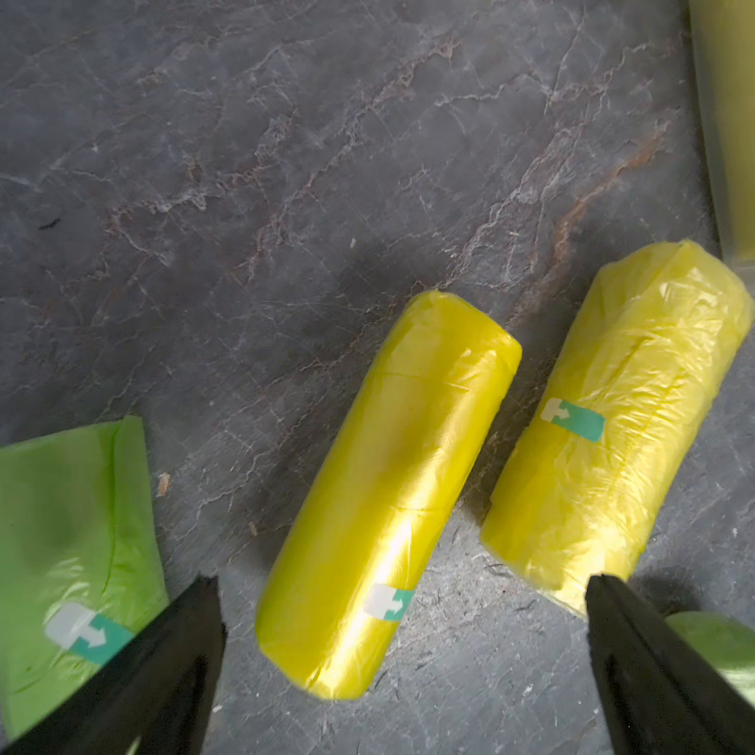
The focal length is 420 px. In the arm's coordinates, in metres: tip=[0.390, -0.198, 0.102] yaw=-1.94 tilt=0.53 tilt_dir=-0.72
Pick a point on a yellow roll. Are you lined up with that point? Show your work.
Yellow roll: at (382, 496)
Spot straight below the gripper: (372, 534)
Gap right in the image ≈ 0.004 m
Gap up in the image ≈ 0.011 m
Image right, in the arm's axes = (cos(yaw), sin(yaw)) = (cos(-1.94), sin(-1.94)) = (-0.361, -0.933)
Image up, in the arm's axes = (-sin(yaw), cos(yaw)) = (0.933, -0.361)
Move = gap right × image right + gap up × image up = 0.004 × (-0.361, -0.933) + 0.011 × (0.933, -0.361) = (0.009, -0.008) m
Goal = tip + move = (0.390, -0.198) + (0.009, -0.008) = (0.399, -0.206) m
Length of the move = √(0.009² + (-0.008)²) = 0.012 m
Lined up (within 0.02 m)? 0.012 < 0.02, so yes
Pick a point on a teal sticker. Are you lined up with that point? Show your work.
Teal sticker: at (567, 415)
Spot straight below the gripper: (372, 534)
Gap right in the image ≈ 0.079 m
Gap up in the image ≈ 0.035 m
Image right, in the arm's axes = (cos(yaw), sin(yaw)) = (cos(-1.94), sin(-1.94)) = (-0.361, -0.933)
Image up, in the arm's axes = (-sin(yaw), cos(yaw)) = (0.933, -0.361)
Move = gap right × image right + gap up × image up = 0.079 × (-0.361, -0.933) + 0.035 × (0.933, -0.361) = (0.004, -0.086) m
Goal = tip + move = (0.390, -0.198) + (0.004, -0.086) = (0.394, -0.284) m
Length of the move = √(0.004² + (-0.086)²) = 0.086 m
Lined up (within 0.02 m)? 0.086 ≥ 0.02, so no
